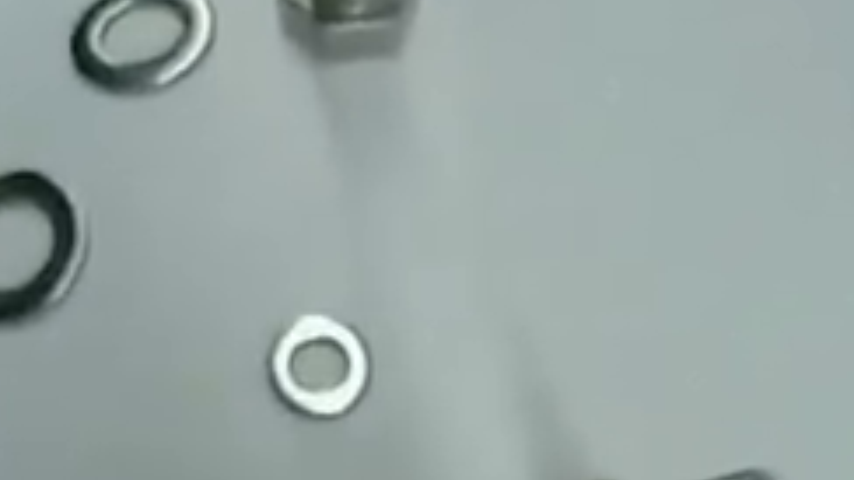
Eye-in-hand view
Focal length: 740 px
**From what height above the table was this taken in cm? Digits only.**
14

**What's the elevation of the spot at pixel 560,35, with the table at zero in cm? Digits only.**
0

